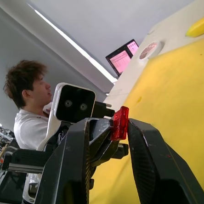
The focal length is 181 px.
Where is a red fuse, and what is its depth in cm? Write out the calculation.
Position in the image: (119, 123)
Edges: (118, 140), (122, 106)
Span in the image = sqrt((122 - 118)^2 + (140 - 106)^2) = 34 px
Real span ≈ 1.9 cm
Depth = focal length * real span / span in the image = 181 * 1.9 / 34 = 10.1 cm
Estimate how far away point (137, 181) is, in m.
0.080
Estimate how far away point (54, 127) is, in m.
0.213
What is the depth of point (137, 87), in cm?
57.4
